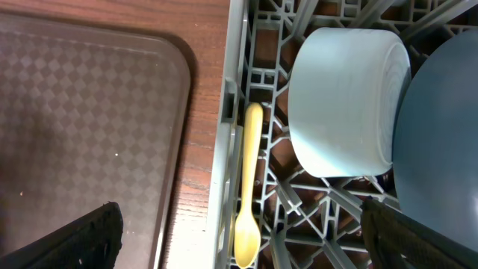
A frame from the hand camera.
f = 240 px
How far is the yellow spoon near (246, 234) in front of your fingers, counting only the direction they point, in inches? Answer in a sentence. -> The along-axis distance from the fingertips to the yellow spoon near (246, 234) works out to 4.1 inches.
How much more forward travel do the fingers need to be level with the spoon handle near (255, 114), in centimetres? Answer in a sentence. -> The forward offset of the spoon handle near (255, 114) from the gripper's fingertips along the gripper's pointing direction is 14.8 centimetres.
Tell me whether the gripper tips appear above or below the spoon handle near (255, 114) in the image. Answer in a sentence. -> In the image, the gripper tips are below the spoon handle near (255, 114).
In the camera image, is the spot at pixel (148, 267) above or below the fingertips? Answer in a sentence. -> In the camera image, the spot at pixel (148, 267) is below the fingertips.
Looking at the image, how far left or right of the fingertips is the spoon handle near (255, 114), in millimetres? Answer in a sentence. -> The sideways correction needed to align the end effector with the spoon handle near (255, 114) is 17 millimetres to the right.
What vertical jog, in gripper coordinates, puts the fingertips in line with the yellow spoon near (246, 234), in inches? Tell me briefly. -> Move the gripper 4.6 inches down.
